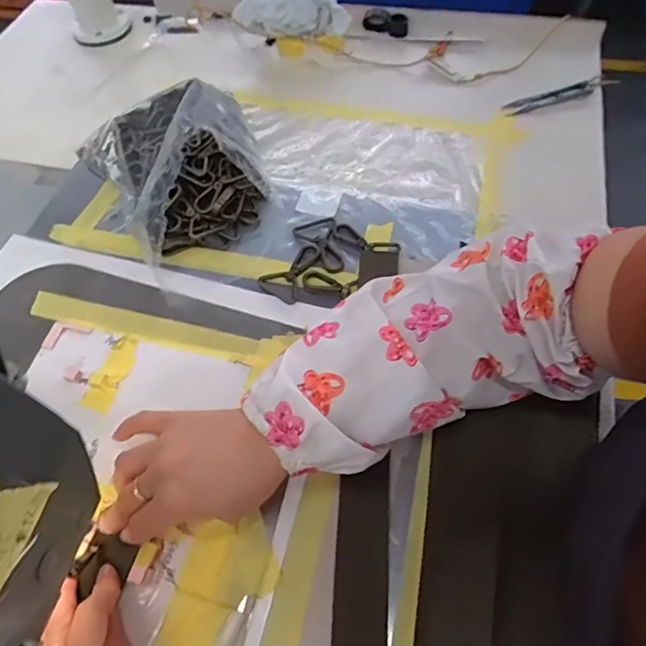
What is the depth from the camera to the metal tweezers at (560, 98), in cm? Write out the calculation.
Edges: (504, 113), (615, 80)
Actual size across the view ≈ 13.5 cm
Apparent size = √((615 − 504)² + (113 − 80)²) = 116 px
Focal length ≈ 520 px
Distance from the camera = focal length × actual size ÷ apparent size = 520 × 13.5 ÷ 116 = 60.5 cm
